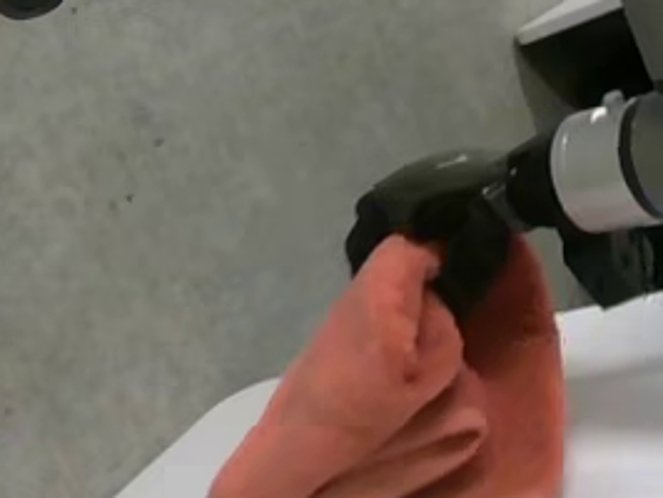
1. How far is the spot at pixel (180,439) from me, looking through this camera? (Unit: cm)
Looks like 88.2cm.
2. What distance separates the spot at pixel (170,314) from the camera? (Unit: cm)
The depth is 92.6cm.
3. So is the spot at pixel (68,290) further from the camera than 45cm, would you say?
yes
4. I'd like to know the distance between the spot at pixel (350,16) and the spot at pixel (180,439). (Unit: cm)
About 65.0cm.
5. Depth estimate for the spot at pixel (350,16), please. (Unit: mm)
I'd say 1293mm.
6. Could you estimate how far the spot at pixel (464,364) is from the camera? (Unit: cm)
Close to 55.2cm.
